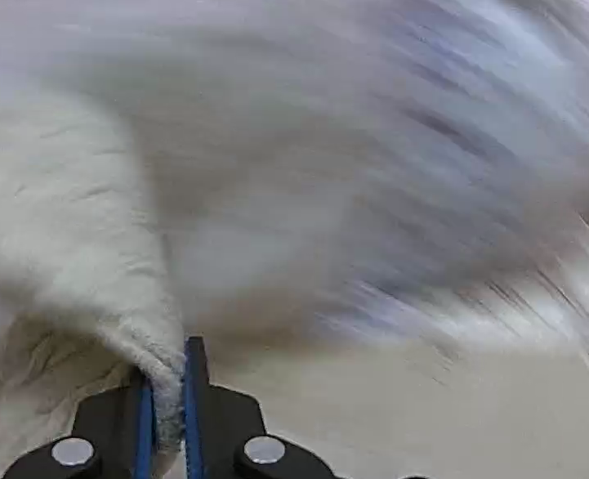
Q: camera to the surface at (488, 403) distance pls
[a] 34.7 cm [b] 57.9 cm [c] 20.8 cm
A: a
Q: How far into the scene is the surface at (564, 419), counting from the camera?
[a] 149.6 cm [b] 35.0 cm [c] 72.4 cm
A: b
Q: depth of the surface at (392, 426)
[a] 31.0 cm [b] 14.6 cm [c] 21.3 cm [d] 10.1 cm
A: a
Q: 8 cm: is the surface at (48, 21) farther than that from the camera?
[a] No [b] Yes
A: b
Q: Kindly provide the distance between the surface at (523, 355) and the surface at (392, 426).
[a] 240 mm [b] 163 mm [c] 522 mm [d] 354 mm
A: b
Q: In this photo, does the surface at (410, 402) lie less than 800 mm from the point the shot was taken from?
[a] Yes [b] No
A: a
